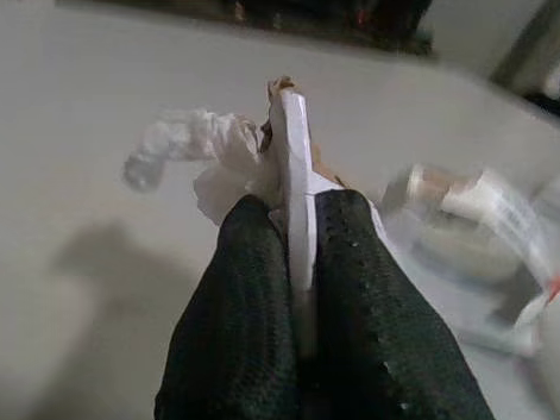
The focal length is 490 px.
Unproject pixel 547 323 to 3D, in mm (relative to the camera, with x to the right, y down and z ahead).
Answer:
(136, 57, 259)

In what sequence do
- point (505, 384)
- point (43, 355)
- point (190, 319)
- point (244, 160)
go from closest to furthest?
1. point (190, 319)
2. point (244, 160)
3. point (43, 355)
4. point (505, 384)

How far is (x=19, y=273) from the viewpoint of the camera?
16.7 cm

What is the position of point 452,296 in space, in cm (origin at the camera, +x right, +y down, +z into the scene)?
(9.3, 4.7, 27.4)

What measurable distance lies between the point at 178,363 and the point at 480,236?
0.809 feet

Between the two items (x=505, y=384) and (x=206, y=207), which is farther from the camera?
(x=505, y=384)

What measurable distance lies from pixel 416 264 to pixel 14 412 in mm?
218

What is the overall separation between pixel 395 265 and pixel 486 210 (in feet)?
0.72

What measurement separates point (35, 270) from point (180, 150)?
0.10m

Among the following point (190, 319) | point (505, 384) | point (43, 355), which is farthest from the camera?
point (505, 384)

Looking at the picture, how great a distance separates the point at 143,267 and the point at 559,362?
0.20 m

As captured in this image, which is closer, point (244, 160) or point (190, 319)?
point (190, 319)

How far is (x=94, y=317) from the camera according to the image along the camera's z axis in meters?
0.17

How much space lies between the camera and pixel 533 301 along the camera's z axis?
0.27 m

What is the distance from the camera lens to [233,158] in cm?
11.0

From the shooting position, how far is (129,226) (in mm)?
212

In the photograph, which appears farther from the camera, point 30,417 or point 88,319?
point 88,319

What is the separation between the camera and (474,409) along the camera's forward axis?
2.36 inches

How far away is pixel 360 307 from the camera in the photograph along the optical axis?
0.06 m

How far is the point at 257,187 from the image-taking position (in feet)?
0.34

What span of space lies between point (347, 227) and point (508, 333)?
226 millimetres

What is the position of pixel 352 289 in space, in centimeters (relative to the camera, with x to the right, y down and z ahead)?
(0.9, 1.0, 6.4)

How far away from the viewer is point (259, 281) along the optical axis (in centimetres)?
6.4
